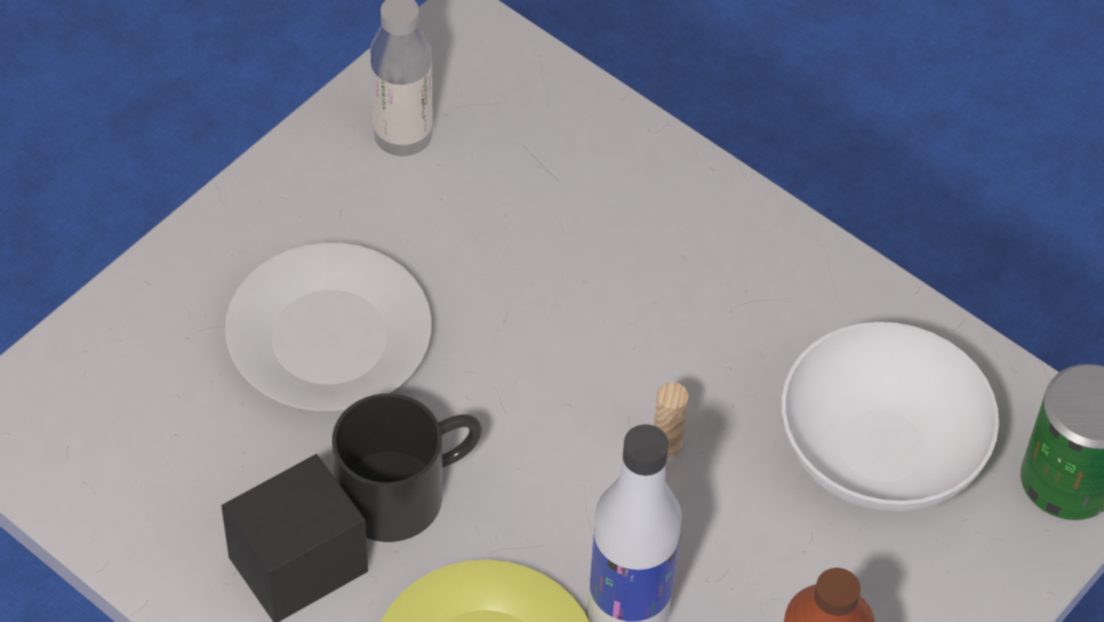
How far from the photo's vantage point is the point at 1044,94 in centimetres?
327.0

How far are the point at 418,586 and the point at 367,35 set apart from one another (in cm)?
146.9

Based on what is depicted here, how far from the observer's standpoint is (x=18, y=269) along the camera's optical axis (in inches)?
120.93

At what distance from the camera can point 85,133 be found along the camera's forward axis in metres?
3.19

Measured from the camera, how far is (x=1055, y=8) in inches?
132.03

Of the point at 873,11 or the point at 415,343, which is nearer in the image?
the point at 415,343

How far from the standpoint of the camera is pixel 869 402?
2054 millimetres

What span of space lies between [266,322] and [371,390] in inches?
4.29

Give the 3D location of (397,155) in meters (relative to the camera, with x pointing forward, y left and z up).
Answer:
(2.187, 0.128, 0.129)

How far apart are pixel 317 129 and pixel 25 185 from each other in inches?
40.73

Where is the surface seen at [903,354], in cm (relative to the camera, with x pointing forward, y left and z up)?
(205.2, -27.3, -3.3)

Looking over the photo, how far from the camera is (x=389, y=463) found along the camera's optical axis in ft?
6.59

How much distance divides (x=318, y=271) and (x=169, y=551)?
10.66 inches

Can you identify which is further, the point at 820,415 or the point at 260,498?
the point at 820,415

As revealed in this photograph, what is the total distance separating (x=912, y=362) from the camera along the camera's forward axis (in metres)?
2.05

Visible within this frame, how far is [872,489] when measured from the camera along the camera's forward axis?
2.01 meters

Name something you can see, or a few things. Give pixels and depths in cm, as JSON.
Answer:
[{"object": "bowl", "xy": [889, 416], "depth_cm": 204.8}, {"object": "plate", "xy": [327, 326], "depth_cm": 208.2}]

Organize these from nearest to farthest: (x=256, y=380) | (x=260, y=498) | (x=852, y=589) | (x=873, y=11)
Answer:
(x=852, y=589)
(x=260, y=498)
(x=256, y=380)
(x=873, y=11)
